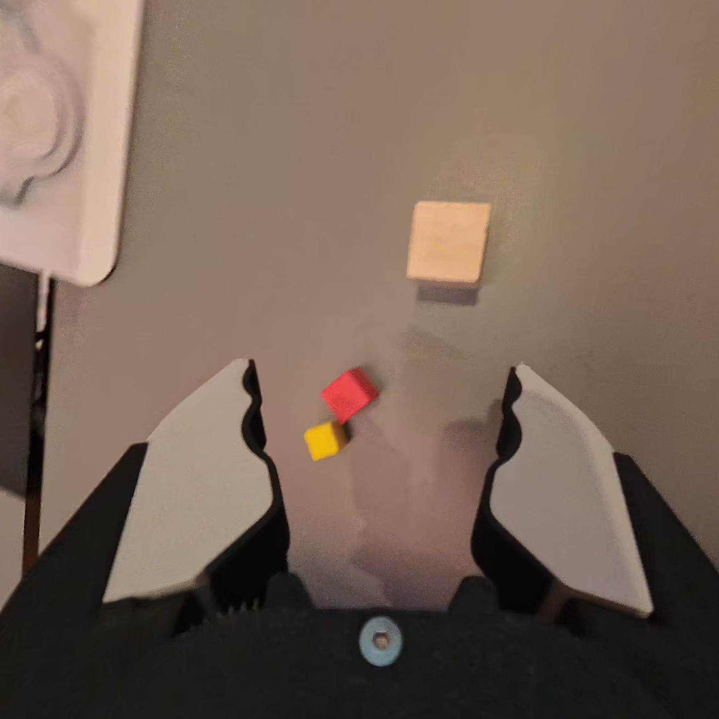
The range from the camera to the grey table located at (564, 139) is 8.3 inches.
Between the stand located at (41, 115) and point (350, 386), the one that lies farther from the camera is the stand located at (41, 115).
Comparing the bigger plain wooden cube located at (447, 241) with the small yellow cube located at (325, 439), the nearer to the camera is the bigger plain wooden cube.
